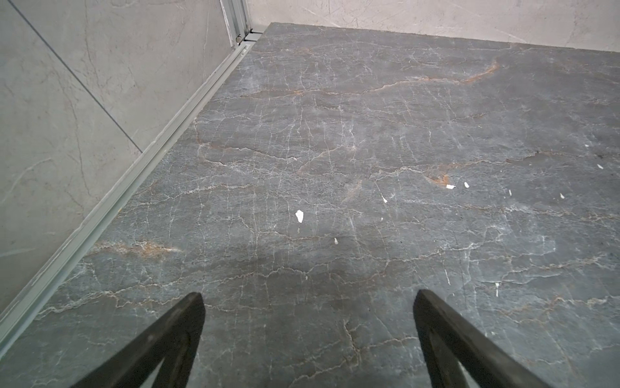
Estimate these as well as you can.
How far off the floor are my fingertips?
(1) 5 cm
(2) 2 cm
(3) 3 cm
(1) 5 cm
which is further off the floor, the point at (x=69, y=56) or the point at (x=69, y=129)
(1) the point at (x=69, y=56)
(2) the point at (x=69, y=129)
(1) the point at (x=69, y=56)
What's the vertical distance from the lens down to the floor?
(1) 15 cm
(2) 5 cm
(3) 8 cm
(1) 15 cm
